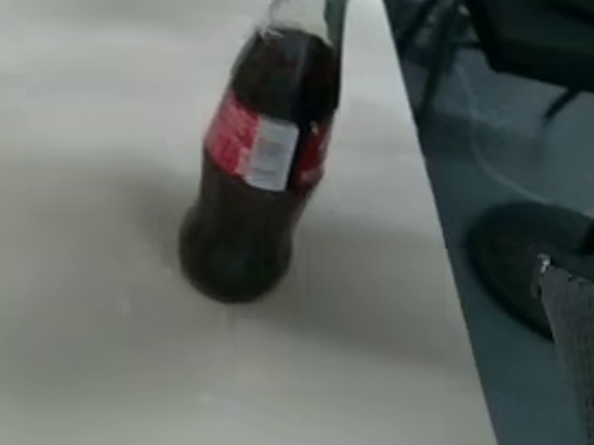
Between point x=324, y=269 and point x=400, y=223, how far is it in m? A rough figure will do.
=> 0.07 m
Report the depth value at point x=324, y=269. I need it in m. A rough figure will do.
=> 0.45 m
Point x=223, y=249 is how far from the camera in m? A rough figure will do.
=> 0.40 m
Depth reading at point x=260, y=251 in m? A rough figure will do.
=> 0.40 m
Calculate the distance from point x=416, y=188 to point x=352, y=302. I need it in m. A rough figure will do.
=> 0.11 m
